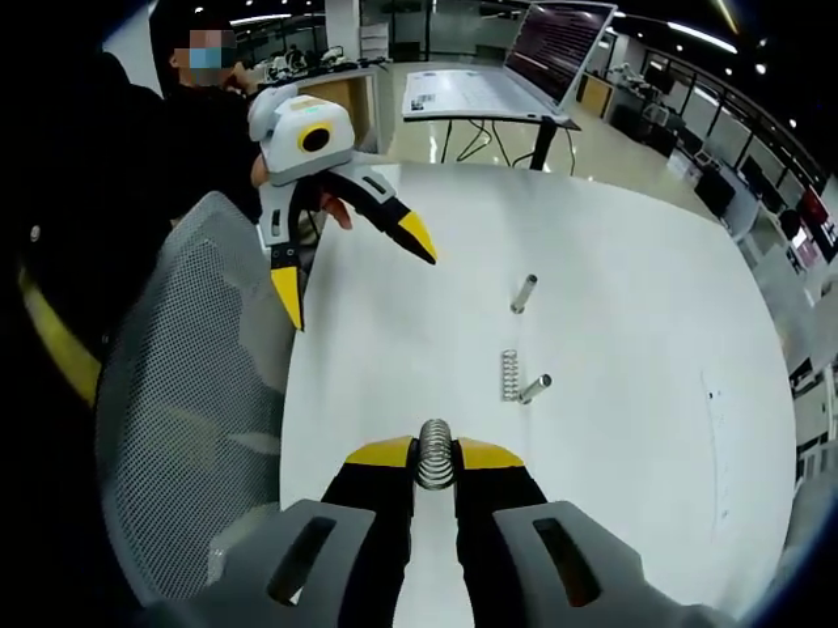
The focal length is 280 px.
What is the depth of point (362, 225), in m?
0.383
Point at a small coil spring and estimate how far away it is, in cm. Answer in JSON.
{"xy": [511, 391], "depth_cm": 26.5}
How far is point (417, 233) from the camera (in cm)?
22.6
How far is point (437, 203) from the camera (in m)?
0.409
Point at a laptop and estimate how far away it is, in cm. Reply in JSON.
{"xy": [525, 97], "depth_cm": 35.6}
